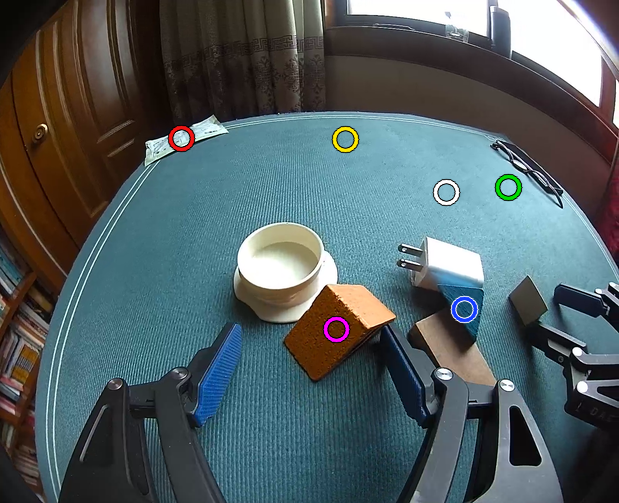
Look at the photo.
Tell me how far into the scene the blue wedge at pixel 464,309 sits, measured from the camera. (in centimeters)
10.2
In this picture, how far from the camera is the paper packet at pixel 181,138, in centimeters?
32.0
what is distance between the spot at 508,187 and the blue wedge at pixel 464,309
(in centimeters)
25.9
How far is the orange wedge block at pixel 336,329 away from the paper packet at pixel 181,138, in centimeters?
39.6
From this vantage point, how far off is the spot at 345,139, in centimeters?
28.3
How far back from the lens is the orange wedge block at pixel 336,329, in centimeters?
10.3
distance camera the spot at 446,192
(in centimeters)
20.8
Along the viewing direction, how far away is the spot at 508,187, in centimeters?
22.6
